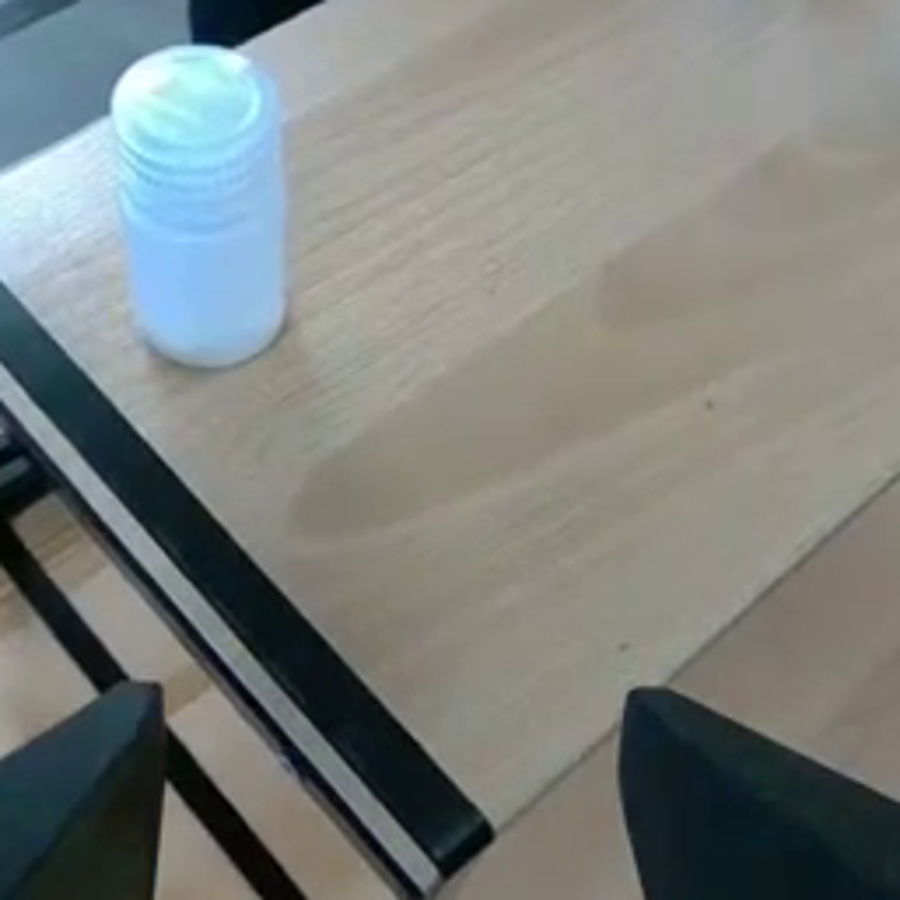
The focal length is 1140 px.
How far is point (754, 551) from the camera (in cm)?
23.0
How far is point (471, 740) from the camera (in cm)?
21.1
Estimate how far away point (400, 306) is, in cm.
26.0
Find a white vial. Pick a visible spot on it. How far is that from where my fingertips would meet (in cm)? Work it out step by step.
Where the fingertips would meet: at (417, 744), depth ≈ 11.0 cm
White vial: at (190, 103), depth ≈ 21.2 cm
Forward = object depth - fingertip depth = 21.2 - 11.0 = 10.2 cm
Right of the fingertips ≈ -3.3 cm
Down from the fingertips ≈ -10.2 cm
Total distance = sqrt(forward^2 + right^2 + down^2) = sqrt(10.2^2 + (-3.3)^2 + (-10.2)^2) = 14.8 cm
